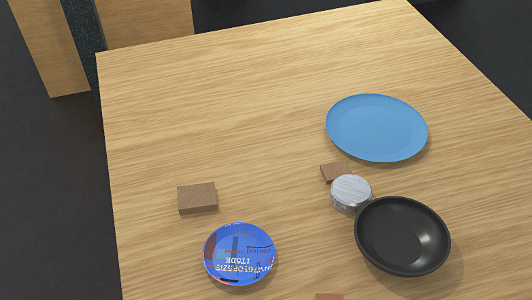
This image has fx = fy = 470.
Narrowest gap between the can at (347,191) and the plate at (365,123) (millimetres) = 63
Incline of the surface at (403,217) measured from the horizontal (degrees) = 31
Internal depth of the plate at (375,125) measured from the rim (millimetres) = 13
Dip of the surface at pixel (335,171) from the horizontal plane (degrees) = 0
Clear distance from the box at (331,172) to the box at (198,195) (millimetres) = 237
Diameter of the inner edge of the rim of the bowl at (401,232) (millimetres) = 166
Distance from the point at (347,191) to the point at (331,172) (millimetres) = 77
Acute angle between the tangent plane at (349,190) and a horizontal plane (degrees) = 0
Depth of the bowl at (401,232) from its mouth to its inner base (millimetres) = 39
